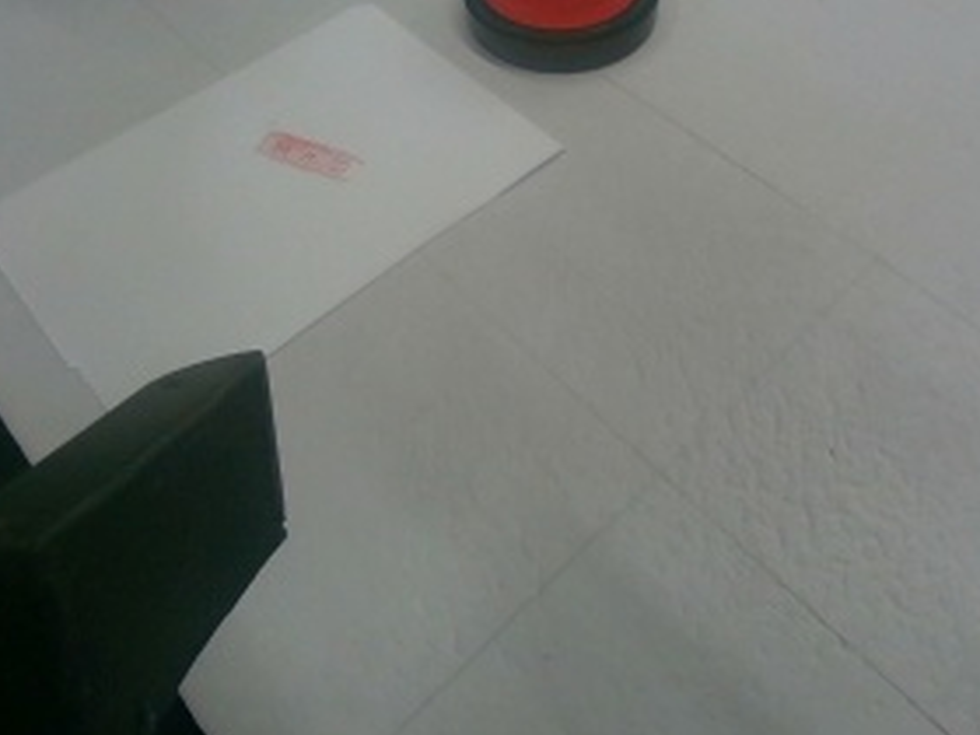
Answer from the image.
Guess how far the faint red imprint is from the lens. In centimetres, please. Use a full sentence.
From the viewpoint of this photo, the faint red imprint is 24.0 cm away.

Guess how far the paper is from the lens. In centimetres, please. Use a full sentence.
From the viewpoint of this photo, the paper is 22.4 cm away.

What's the 3D distance the faint red imprint at 292,148 to the paper at 211,229 in centimetres? Use a full sentence.
Measured point to point, the faint red imprint at 292,148 and the paper at 211,229 are 3.7 cm apart.

Give the true size of the paper along its longest axis. In centimetres, please. Use a full sentence.
Measured along its longest side, the paper is about 14.6 cm.

